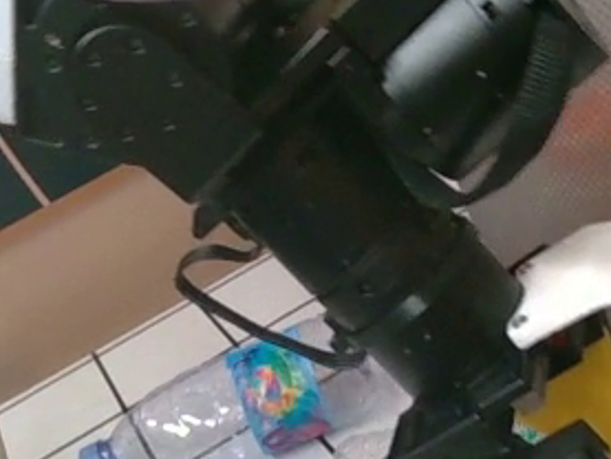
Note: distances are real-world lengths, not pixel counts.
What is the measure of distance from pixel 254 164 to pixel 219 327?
1.513 feet

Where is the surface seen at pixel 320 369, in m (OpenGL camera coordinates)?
(0.009, -0.085, -0.520)

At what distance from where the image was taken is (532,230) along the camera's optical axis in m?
0.453

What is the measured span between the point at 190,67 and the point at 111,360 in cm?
52.0

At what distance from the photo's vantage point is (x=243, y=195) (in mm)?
273

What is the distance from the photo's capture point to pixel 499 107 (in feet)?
0.839

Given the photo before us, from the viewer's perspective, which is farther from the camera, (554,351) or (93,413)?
(93,413)

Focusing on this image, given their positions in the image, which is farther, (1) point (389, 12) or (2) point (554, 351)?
(2) point (554, 351)

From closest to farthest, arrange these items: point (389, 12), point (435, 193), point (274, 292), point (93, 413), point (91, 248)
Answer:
point (389, 12) < point (435, 193) < point (93, 413) < point (274, 292) < point (91, 248)

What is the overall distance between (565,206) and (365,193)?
189 millimetres

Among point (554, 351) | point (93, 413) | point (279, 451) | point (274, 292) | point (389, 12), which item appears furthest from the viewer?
point (274, 292)

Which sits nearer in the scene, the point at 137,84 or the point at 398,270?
the point at 137,84

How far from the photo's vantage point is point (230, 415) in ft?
1.742

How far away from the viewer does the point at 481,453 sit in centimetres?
27.9

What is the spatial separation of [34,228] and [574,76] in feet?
1.996

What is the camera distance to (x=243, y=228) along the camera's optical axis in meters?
0.294

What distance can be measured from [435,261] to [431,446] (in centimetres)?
6.1

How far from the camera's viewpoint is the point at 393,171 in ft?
0.910

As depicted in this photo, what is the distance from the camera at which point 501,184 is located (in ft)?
0.876

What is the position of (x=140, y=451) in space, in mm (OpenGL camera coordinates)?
(-107, -143, -546)

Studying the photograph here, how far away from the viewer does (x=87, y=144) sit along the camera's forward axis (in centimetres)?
26.8

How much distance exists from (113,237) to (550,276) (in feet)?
1.893

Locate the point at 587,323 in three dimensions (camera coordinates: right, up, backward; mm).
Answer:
(108, -36, -336)
